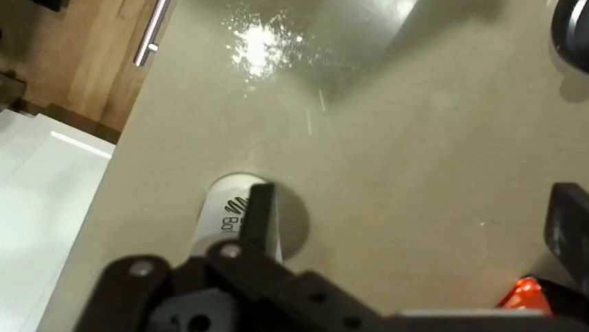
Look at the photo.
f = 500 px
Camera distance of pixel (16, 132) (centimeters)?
129.9 cm.
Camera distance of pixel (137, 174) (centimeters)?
48.1 cm.
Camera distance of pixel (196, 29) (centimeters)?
41.4 cm.
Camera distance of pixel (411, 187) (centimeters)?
49.1 cm.
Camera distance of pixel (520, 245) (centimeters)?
53.2 cm.
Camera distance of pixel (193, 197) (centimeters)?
49.2 cm.
